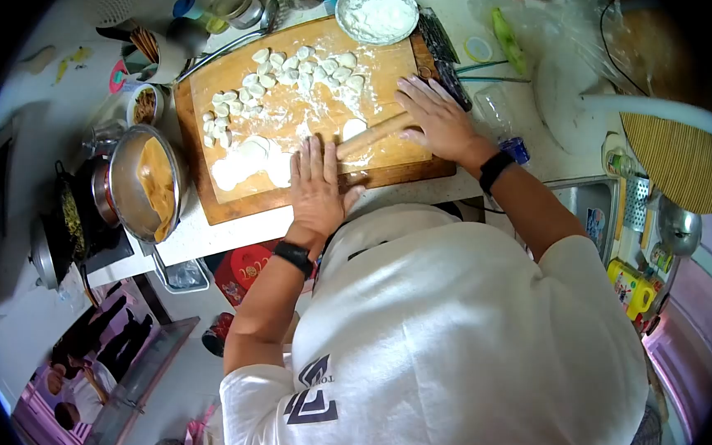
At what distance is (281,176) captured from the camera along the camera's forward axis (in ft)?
1.563

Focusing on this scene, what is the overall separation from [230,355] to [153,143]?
0.561m

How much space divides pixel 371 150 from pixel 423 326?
0.358 meters

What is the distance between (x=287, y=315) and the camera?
332mm

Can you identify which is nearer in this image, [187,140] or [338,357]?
[338,357]

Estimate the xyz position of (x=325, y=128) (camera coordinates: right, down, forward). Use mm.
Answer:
(-56, -176, 448)

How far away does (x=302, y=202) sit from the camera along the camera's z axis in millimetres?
426

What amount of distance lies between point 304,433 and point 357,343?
8.5 centimetres

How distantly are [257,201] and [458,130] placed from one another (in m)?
0.426

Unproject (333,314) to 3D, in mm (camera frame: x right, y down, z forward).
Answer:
(-21, 85, 223)

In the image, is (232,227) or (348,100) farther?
(232,227)

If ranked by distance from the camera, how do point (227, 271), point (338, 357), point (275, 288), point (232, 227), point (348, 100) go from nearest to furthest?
point (338, 357) < point (275, 288) < point (348, 100) < point (232, 227) < point (227, 271)

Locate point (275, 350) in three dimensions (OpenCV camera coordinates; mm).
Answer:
(-109, 169, 295)

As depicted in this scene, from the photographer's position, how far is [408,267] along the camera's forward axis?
0.714 ft

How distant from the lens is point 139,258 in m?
0.641

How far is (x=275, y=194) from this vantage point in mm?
522

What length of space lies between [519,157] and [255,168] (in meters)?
0.534

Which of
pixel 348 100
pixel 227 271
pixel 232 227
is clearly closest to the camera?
pixel 348 100

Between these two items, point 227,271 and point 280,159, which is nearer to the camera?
point 280,159

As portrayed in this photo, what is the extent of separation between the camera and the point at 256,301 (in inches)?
12.99

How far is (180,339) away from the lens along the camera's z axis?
1.514 meters

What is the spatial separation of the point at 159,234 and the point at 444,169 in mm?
630

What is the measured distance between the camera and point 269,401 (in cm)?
19.5
